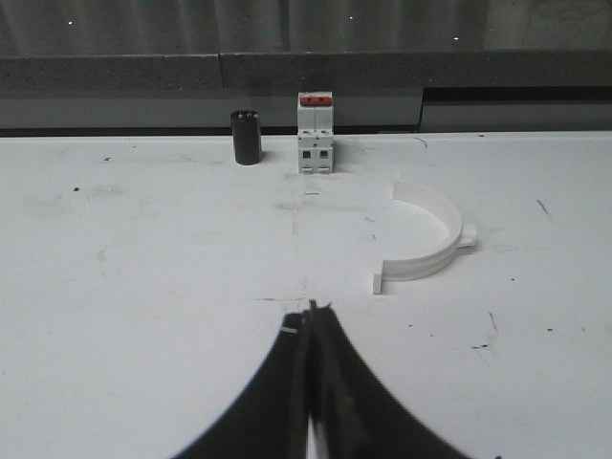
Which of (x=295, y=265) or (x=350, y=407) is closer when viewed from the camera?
(x=350, y=407)

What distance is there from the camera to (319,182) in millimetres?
476

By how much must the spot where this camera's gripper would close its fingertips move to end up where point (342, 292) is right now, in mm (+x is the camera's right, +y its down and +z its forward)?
(26, 22, 228)

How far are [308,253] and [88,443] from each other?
19.8 cm

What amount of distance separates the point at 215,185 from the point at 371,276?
7.81 inches

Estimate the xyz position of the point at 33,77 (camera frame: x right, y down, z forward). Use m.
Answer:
(-0.298, -0.156, 0.526)

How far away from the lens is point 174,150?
53.7 centimetres

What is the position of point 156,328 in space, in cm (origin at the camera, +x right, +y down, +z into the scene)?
(-9.9, 7.4, 31.9)

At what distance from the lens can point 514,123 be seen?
561 mm

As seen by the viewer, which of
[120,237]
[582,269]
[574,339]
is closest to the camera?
[574,339]

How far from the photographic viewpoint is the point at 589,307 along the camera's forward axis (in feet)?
1.076

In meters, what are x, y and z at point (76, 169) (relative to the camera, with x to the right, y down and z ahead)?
(-0.241, -0.052, 0.504)

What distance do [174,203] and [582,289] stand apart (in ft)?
1.137

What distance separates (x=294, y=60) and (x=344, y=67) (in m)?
0.055

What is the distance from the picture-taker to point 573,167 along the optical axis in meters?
0.487

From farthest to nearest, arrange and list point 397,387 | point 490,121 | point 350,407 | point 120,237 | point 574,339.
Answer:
point 490,121 > point 120,237 > point 574,339 > point 397,387 > point 350,407

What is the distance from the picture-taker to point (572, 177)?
1.552 ft

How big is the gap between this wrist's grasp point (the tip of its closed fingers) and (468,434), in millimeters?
181

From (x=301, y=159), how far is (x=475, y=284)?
213mm

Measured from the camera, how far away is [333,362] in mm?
87

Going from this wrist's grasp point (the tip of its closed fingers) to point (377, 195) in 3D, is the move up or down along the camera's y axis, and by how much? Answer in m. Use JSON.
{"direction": "up", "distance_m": 0.054}

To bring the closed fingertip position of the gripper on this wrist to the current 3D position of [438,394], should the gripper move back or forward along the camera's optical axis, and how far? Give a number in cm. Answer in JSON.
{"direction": "forward", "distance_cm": 15.8}

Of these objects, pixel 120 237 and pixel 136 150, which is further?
pixel 136 150

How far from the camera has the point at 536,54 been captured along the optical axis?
0.496 metres

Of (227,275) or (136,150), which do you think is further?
(136,150)

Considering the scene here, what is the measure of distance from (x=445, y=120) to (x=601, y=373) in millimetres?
347

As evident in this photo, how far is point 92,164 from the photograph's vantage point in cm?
51.2
